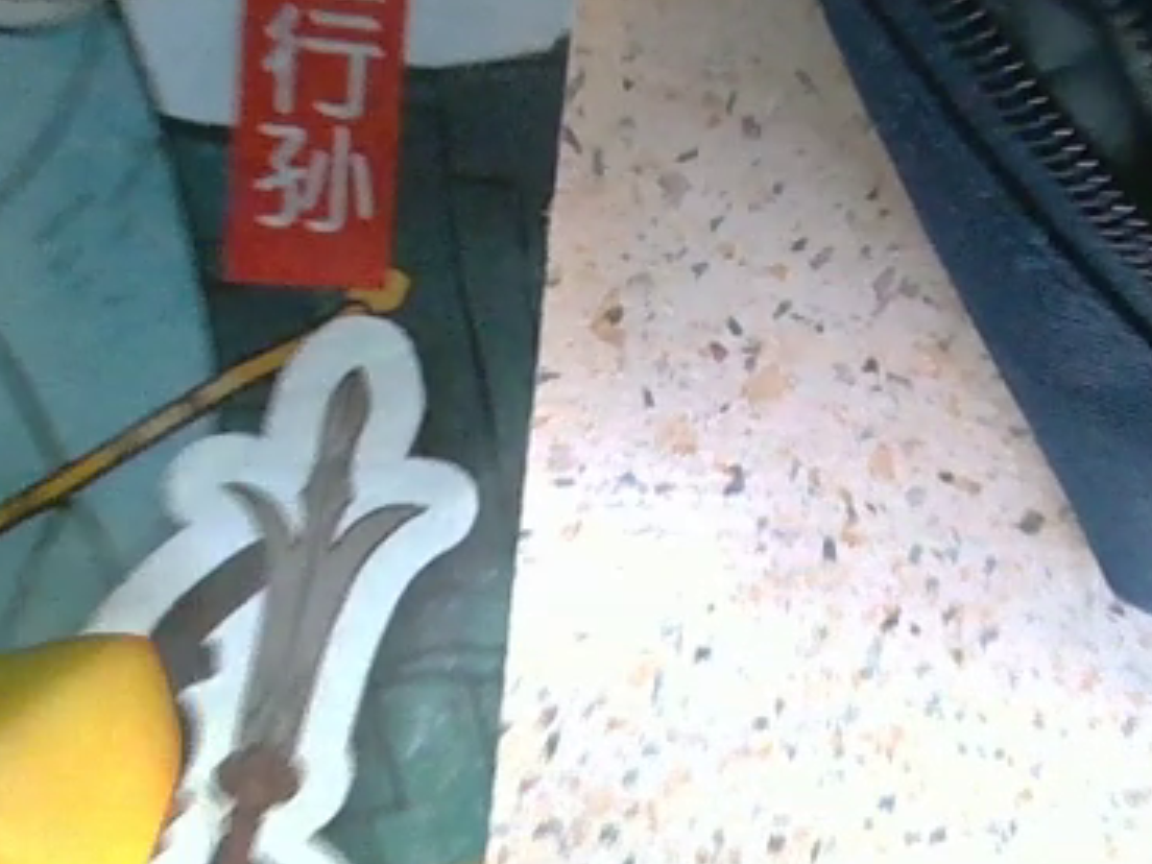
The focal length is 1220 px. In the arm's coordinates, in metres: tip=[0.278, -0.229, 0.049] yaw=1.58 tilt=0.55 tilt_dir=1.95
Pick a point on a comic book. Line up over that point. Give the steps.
Comic book: pixel (123, 142)
Going straight down, the gripper lands at: (576, 499)
Error right in the picture ~ -0.038 m
Error up in the picture ~ 0.041 m
Picture right, in the arm's axes = (cos(yaw), sin(yaw)) = (cos(1.58), sin(1.58)) = (-0.009, 1.000)
Picture up, in the arm's axes = (-sin(yaw), cos(yaw)) = (-1.000, -0.009)
Move = error right * picture right + error up * picture up = -0.038 * (-0.009, 1.000) + 0.041 * (-1.000, -0.009) = (-0.041, -0.038) m
New position = tip + move = (0.278, -0.229) + (-0.041, -0.038) = (0.237, -0.267) m
Length of the move = sqrt((-0.041)**2 + (-0.038)**2) = 0.056 m
Lined up already (within 0.02 m)? 0.056 >= 0.02, so no
